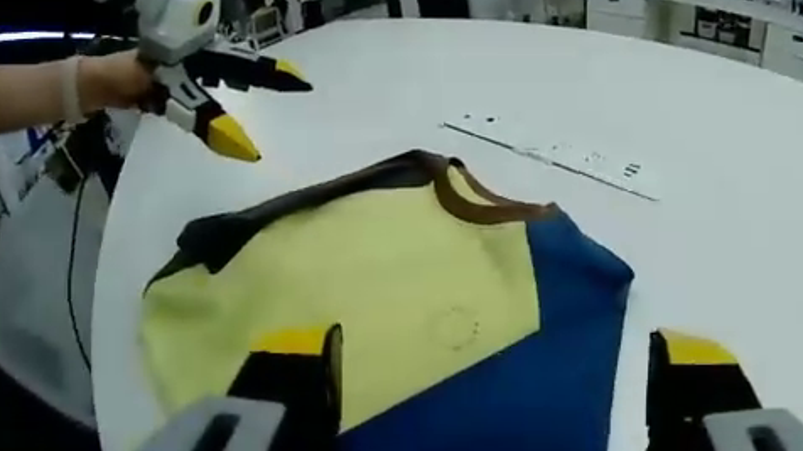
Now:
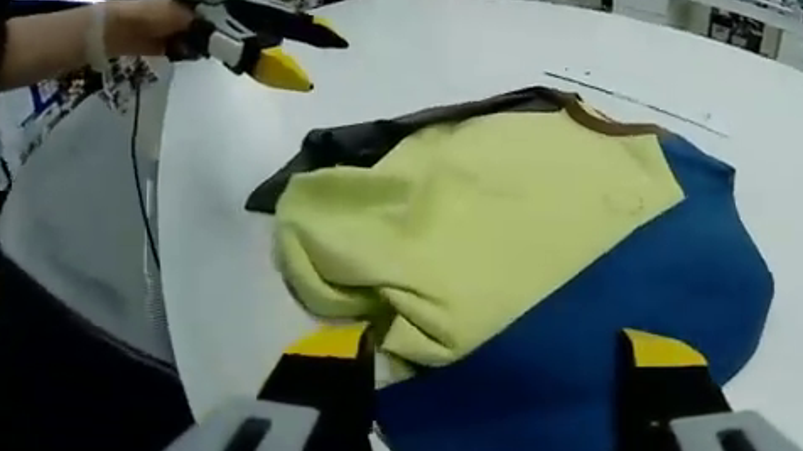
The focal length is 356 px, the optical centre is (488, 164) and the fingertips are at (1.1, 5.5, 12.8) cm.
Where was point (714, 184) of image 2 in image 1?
[593, 300]
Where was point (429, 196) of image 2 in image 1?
[252, 310]
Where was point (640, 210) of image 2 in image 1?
[468, 344]
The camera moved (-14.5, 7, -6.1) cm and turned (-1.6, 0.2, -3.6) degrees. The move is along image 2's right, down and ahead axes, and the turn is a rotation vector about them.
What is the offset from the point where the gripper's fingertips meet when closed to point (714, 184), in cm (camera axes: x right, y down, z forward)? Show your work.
Match in image 1: (593, 300)
Lens distortion: too large to triangulate
Depth by eye ~ 28.3 cm
Right of the camera ~ 21.0 cm
Down from the camera ~ 1.9 cm
Offset = (right, down, depth) - fingertips = (21.0, 1.9, 28.3) - (1.1, 5.5, 12.8) = (19.9, -3.6, 15.5) cm
Between the fingers? no
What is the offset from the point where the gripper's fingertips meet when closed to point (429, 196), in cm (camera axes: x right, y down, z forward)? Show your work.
Match in image 1: (252, 310)
Lens distortion: too large to triangulate
Depth by eye ~ 28.3 cm
Right of the camera = (x - centre x) * depth / focal length = (429 - 488) * 28.3 / 356 = -4.7 cm
Down from the camera = (y - centre y) * depth / focal length = (196 - 164) * 28.3 / 356 = 2.5 cm
Offset = (right, down, depth) - fingertips = (-4.7, 2.5, 28.3) - (1.1, 5.5, 12.8) = (-5.8, -3.0, 15.5) cm
Between the fingers? no
